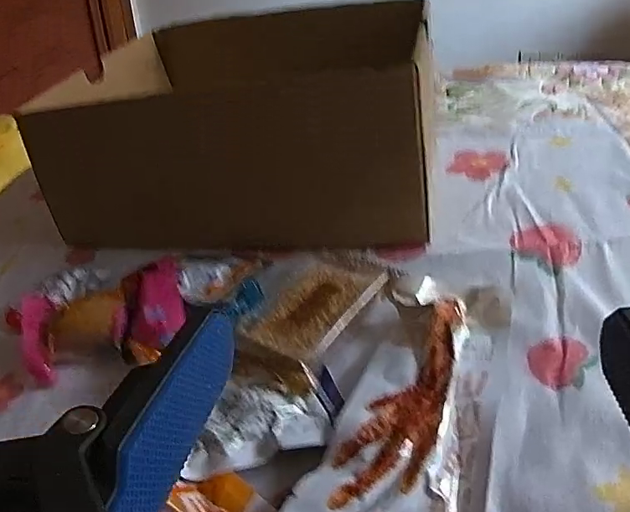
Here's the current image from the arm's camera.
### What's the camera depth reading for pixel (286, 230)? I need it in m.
0.318

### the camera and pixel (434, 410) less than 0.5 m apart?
yes

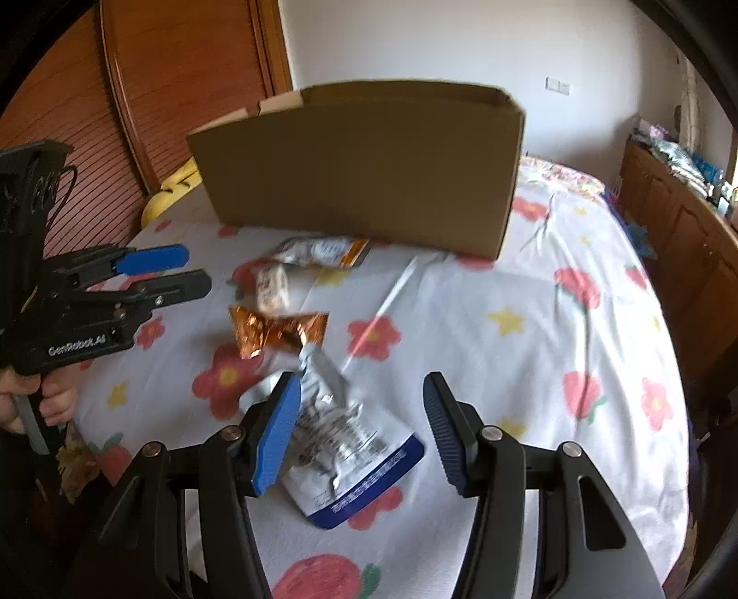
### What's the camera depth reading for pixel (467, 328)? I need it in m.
0.160

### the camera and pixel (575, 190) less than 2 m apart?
yes

